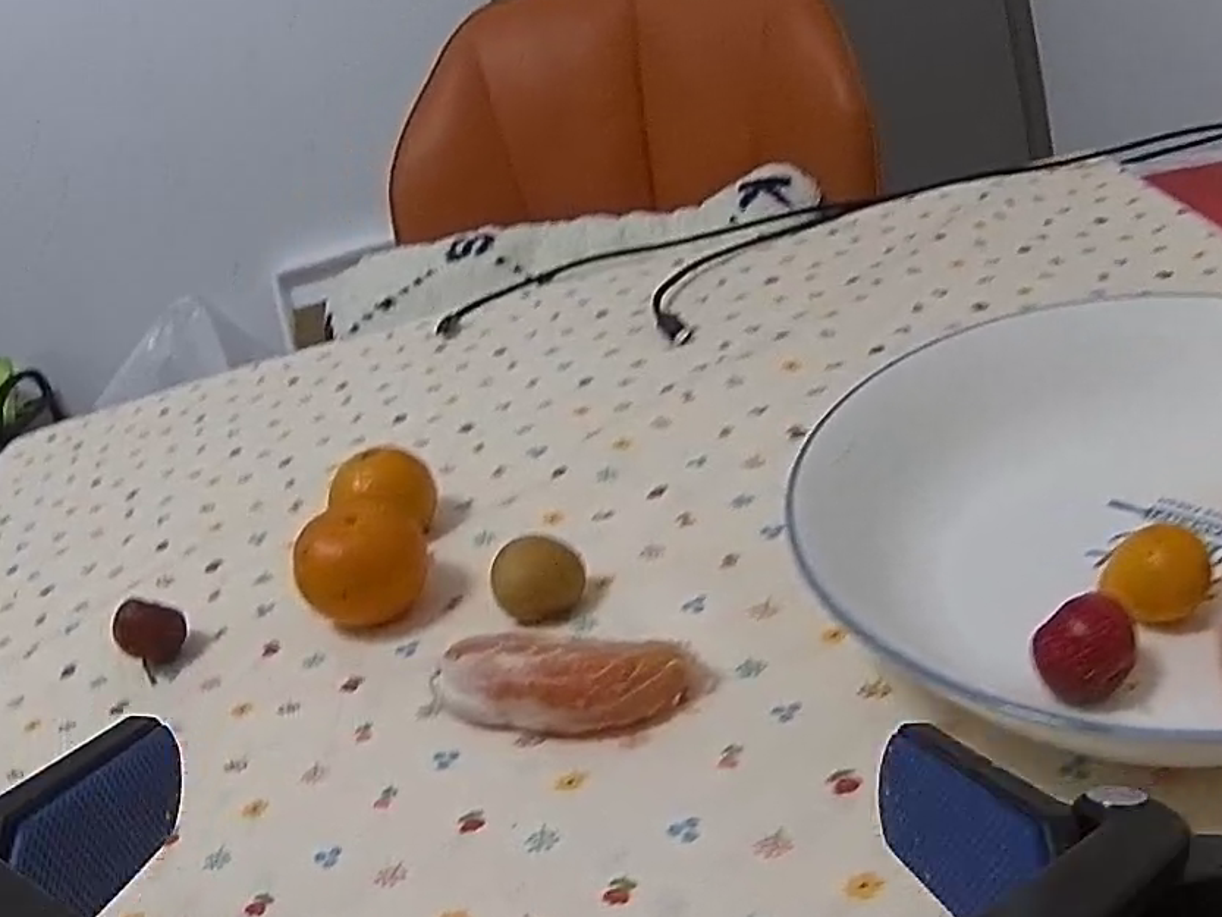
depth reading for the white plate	31 cm
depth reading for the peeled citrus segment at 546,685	27 cm
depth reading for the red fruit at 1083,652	22 cm
